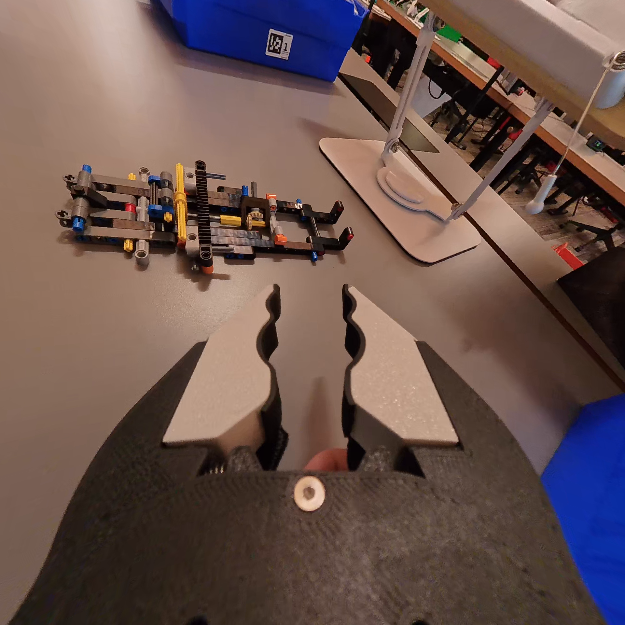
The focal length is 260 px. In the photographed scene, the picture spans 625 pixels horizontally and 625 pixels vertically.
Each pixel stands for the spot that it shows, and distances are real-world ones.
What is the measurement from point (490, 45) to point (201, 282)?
11.86 inches

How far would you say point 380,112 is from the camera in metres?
0.506

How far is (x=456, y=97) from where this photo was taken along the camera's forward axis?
1476 millimetres

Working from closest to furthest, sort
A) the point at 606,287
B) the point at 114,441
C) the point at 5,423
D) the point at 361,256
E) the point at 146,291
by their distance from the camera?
the point at 114,441, the point at 5,423, the point at 146,291, the point at 361,256, the point at 606,287

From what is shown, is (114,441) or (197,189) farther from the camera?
(197,189)

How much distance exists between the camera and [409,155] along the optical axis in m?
0.445

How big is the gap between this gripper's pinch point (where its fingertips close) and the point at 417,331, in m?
0.129

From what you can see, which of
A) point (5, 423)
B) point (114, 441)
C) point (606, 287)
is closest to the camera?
point (114, 441)

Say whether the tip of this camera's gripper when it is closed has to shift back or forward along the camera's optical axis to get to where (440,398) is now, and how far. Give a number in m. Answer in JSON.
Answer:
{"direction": "back", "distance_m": 0.079}

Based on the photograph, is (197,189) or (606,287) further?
(606,287)

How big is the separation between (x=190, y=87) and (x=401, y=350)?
0.396 metres

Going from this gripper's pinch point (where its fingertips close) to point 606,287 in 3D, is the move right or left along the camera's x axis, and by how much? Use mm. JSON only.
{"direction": "right", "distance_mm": 382}

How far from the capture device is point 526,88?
5.188 ft

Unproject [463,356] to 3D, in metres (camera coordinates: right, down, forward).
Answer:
(0.138, 0.040, 0.239)

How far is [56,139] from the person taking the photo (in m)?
0.203

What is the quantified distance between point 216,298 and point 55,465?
0.112m

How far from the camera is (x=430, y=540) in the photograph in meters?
0.044

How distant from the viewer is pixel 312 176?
1.001 feet

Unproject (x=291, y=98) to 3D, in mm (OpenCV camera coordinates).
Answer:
(-31, -321, 394)

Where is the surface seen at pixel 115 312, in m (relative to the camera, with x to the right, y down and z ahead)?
(-0.116, 0.000, 0.155)

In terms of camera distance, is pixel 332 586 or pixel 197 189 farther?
pixel 197 189

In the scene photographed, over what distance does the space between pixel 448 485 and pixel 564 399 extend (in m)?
0.303

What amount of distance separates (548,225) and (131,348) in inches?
157.21

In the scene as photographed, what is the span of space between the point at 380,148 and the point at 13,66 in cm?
40.7

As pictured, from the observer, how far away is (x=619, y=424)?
0.198m

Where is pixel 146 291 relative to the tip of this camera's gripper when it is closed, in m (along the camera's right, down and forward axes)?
(-0.107, 0.001, 0.015)

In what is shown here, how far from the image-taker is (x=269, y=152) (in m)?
0.299
